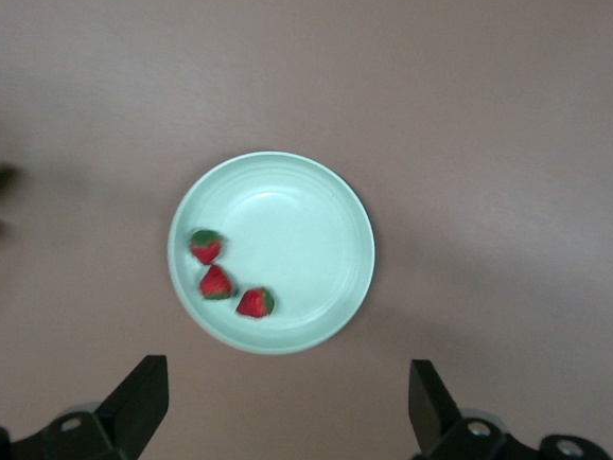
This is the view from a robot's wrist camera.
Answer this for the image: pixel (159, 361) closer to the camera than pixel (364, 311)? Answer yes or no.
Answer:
Yes
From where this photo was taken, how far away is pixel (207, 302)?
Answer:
41.9 cm
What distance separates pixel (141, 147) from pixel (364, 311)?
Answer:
28.2 cm
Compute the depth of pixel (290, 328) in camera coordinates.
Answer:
42.4 cm
